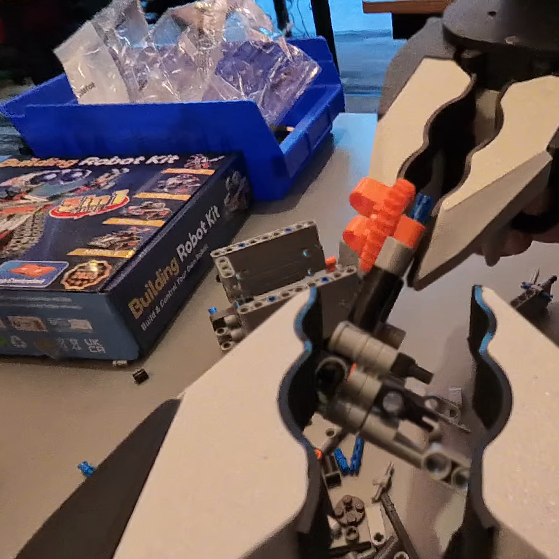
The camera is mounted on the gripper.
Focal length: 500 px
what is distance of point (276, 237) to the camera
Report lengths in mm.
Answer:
344mm
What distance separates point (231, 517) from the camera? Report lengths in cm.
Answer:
7.0cm
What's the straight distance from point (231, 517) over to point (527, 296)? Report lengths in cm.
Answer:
29.4cm
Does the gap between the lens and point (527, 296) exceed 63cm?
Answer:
No
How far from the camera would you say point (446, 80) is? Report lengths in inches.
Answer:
7.8in
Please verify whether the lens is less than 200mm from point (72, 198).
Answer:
No
